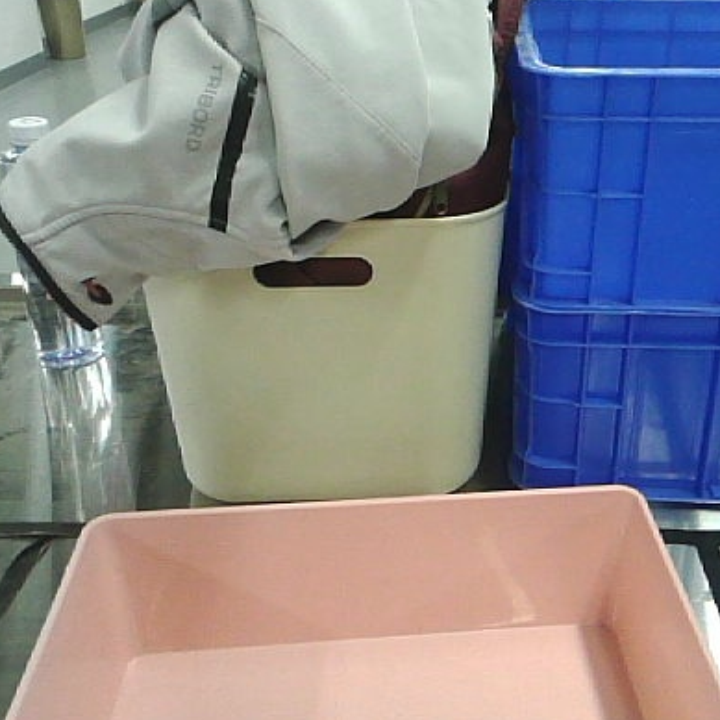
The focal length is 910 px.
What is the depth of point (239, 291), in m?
0.59
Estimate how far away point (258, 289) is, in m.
0.60
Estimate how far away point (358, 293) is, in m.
0.60
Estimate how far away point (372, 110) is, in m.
0.48
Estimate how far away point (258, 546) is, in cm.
53.5
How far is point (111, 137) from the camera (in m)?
0.47
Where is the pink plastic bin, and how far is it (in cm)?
(556, 624), 57.4 cm
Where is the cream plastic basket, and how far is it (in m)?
(358, 363), 0.627 m
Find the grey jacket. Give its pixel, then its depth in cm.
(293, 67), 45.9 cm
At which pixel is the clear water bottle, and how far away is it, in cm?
(67, 341), 86.5 cm
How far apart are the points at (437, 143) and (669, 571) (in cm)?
26.5
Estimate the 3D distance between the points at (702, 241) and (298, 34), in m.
0.29
